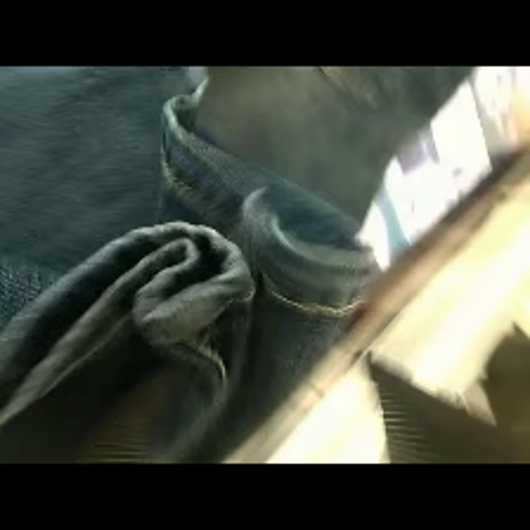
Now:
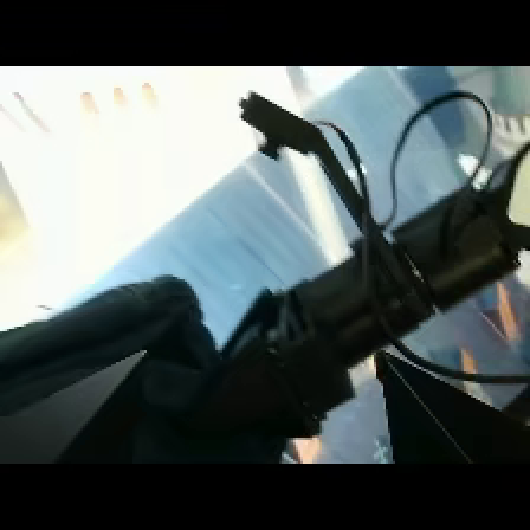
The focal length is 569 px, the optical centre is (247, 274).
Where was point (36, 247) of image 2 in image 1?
out of view
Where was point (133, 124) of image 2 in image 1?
out of view
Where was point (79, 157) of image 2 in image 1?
out of view
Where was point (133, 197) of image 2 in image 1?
out of view
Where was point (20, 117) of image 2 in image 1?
out of view
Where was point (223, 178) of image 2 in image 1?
out of view
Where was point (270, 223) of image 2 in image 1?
out of view
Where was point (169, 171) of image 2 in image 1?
out of view
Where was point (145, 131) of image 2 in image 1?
out of view
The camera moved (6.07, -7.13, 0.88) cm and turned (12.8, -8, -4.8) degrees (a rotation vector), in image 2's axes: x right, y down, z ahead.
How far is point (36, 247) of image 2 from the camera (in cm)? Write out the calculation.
Match in image 1: out of view, so can't triangulate
Estimated depth ≈ 34.0 cm
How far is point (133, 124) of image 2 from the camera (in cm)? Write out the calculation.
Match in image 1: out of view, so can't triangulate
Estimated depth ≈ 38.4 cm
